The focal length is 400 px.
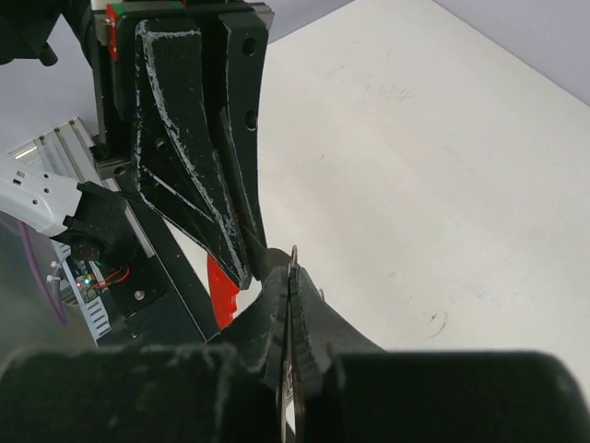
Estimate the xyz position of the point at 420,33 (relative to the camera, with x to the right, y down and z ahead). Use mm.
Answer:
(250, -373, 790)

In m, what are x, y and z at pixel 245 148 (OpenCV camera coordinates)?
(-0.024, -0.035, 0.193)

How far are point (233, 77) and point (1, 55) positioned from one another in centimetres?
15.5

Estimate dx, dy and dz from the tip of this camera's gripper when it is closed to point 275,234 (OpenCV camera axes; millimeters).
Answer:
(-28, 1, 453)

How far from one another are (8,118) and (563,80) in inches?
38.18

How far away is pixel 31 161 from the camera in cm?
70.5

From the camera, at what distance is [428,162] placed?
2.120 ft

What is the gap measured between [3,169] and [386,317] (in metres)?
0.49

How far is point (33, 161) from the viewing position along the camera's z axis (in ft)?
2.31

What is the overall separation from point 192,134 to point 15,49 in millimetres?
137

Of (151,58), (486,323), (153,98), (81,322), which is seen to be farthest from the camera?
(81,322)

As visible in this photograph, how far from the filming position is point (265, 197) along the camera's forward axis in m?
0.63

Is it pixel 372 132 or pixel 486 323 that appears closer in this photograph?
pixel 486 323

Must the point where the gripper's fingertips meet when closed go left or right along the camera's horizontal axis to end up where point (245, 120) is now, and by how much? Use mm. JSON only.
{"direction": "left", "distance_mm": 22}

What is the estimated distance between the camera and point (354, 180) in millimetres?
639

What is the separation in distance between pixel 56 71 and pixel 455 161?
0.68m

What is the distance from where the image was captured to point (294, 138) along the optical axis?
68.5cm

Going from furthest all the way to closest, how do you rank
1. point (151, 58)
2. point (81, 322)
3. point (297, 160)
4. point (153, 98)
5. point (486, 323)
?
point (297, 160), point (81, 322), point (486, 323), point (153, 98), point (151, 58)

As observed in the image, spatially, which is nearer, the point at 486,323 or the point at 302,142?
the point at 486,323

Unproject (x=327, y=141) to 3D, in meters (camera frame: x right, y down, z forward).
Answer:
(0.055, -0.135, 0.678)

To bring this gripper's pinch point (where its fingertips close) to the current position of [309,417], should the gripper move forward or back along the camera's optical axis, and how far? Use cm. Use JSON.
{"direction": "back", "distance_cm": 9.6}

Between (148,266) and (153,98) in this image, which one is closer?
(153,98)

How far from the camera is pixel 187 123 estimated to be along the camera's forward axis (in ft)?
0.56

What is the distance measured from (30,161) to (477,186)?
2.505 feet

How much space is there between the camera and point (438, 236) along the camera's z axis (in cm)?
58.4

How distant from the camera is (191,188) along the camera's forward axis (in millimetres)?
196

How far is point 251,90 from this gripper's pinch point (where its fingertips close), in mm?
89
